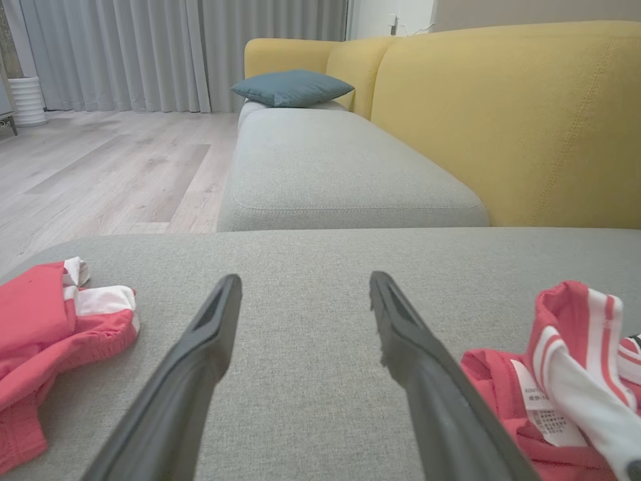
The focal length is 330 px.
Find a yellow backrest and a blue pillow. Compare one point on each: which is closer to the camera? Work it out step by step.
Yellow backrest: at (554, 109), depth ~ 56.4 cm
Blue pillow: at (293, 87), depth ~ 156.7 cm
Comparison: 56.4 < 156.7
Closer to the camera: yellow backrest
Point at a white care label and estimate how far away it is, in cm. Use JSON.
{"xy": [560, 431], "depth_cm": 16.2}
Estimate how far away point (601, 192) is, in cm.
59.0
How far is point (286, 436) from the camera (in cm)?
20.3
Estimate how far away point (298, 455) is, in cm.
19.4
